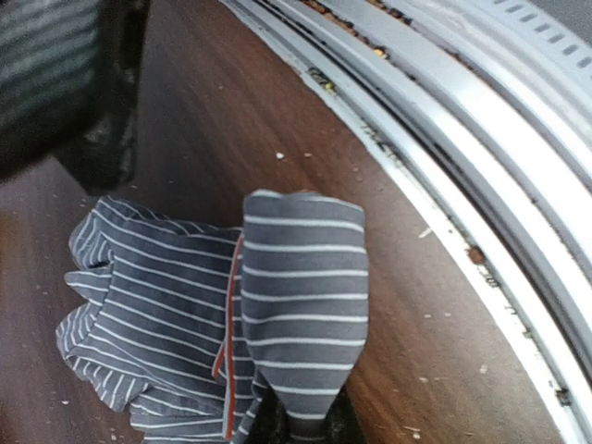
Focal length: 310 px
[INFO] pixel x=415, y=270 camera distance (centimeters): 11
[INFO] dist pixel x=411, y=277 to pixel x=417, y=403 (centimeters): 5
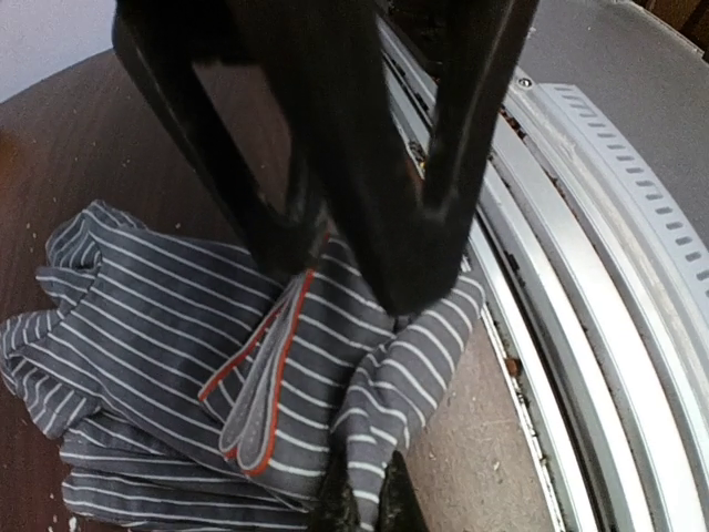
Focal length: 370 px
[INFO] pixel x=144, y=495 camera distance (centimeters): 10
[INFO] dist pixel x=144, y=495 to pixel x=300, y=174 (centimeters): 12
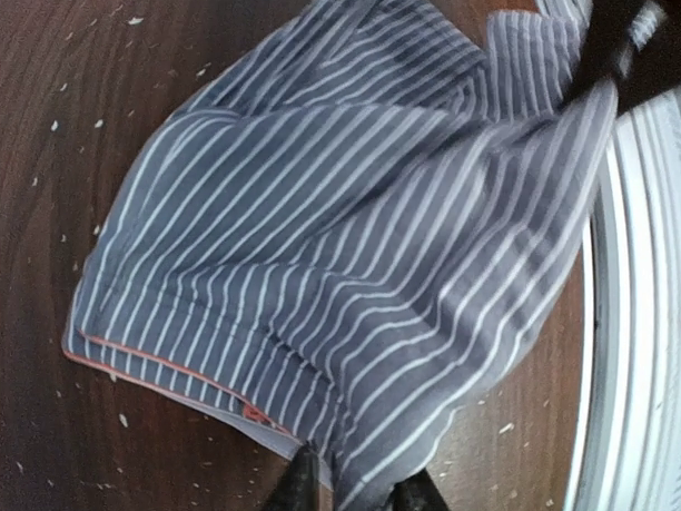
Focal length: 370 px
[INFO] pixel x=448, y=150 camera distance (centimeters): 12
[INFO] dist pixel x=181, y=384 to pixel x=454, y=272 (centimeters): 10
